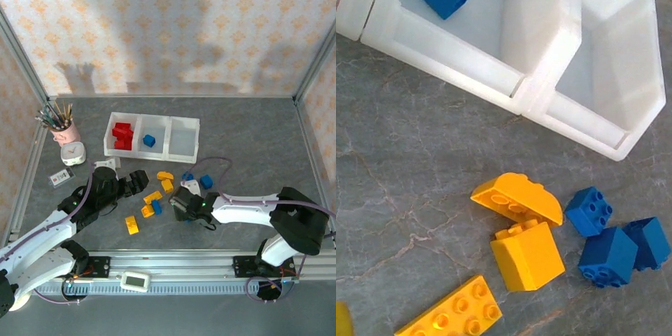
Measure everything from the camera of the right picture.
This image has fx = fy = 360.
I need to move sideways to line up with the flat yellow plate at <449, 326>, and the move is 4 cm to the left.
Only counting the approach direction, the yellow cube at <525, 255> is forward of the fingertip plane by 12 cm.
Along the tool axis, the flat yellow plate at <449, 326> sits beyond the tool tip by 9 cm.
